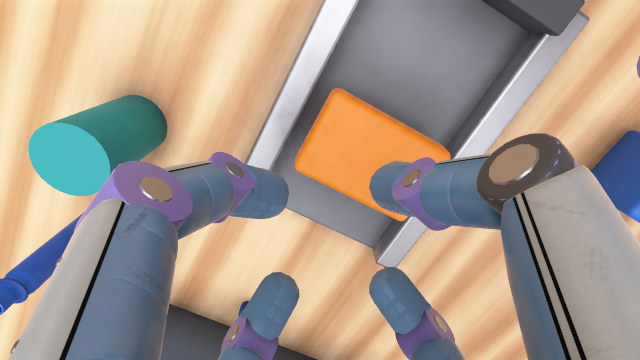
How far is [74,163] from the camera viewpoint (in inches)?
7.63

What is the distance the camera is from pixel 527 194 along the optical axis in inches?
2.99

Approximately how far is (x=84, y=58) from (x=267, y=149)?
0.146m

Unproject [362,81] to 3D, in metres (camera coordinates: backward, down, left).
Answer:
(-0.245, -0.070, -0.030)

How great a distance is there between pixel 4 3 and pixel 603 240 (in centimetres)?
33.9

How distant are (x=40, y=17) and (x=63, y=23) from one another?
0.015m

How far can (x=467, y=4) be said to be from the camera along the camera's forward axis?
0.739 ft

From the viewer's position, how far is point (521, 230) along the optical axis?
0.235 feet

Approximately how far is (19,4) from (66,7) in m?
0.031

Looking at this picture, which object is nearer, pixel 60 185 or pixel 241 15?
pixel 60 185

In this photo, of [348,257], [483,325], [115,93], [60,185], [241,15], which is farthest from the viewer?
[483,325]

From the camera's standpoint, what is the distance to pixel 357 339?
36.0 cm

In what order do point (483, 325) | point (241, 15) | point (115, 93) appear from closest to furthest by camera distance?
point (241, 15) → point (115, 93) → point (483, 325)

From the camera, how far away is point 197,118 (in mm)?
265

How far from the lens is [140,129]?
0.750 feet

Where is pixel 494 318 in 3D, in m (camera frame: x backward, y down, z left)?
(-0.348, 0.139, -0.176)

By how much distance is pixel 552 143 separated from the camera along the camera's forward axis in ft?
0.265

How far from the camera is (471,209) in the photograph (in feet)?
0.320

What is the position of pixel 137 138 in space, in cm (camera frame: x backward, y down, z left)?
(-22.3, -2.7, 11.8)

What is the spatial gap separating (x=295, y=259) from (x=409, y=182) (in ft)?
0.706

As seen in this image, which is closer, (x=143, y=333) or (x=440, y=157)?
(x=143, y=333)

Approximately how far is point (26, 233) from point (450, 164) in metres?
0.365
